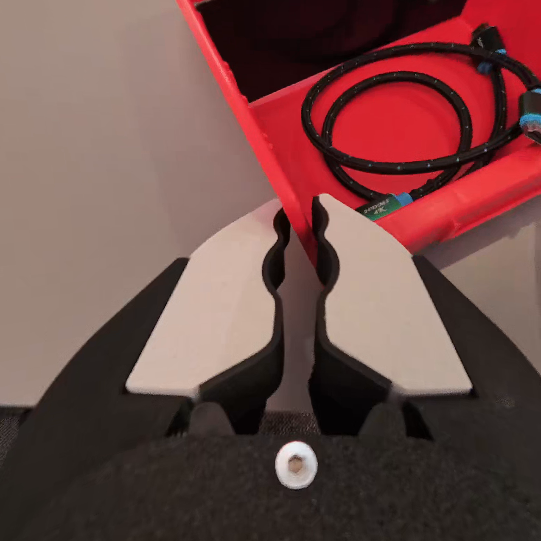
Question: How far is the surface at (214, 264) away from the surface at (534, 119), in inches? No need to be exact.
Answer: 6

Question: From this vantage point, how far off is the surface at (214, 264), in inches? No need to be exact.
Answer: 4

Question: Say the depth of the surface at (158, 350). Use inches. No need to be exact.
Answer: 3

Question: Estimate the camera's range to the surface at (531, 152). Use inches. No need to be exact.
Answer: 5

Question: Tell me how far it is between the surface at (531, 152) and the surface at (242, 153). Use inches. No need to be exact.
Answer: 6

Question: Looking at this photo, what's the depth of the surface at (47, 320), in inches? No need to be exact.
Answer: 8

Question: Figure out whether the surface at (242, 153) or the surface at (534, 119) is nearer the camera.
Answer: surface at (534, 119)

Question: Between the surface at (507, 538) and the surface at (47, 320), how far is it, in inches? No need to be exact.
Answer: 9

